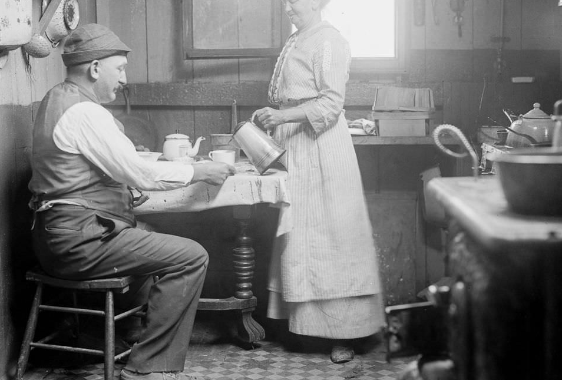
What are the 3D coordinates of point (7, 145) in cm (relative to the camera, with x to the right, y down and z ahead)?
(-133, -21, 340)

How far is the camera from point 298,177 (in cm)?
380

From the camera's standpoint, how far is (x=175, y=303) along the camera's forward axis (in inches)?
127

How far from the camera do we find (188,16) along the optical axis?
4433 mm

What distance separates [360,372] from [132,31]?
2.56 meters

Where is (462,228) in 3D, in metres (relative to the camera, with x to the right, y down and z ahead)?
(0.47, 0.10, 1.87)

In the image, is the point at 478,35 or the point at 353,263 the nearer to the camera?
the point at 353,263

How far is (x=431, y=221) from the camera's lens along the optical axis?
4.52m

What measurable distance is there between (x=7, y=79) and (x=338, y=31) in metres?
1.71

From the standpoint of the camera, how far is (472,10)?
14.9 feet

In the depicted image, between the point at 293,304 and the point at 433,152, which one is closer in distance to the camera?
the point at 293,304

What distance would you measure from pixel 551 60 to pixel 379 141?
1244 mm

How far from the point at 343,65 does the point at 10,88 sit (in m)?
1.70

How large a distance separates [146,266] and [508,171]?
201 cm

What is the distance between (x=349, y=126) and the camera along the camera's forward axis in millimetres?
4397

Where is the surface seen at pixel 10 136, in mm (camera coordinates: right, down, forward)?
(-1326, -263, 3437)

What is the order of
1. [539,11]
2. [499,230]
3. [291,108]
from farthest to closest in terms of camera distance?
[539,11] > [291,108] > [499,230]

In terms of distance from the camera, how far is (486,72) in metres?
4.56

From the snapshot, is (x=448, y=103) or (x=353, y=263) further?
(x=448, y=103)

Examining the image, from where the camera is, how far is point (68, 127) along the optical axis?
307 cm

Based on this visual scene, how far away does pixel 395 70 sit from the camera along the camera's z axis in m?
4.56

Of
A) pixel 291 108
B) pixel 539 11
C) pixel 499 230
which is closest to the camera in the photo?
pixel 499 230

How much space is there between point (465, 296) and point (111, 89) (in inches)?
86.7
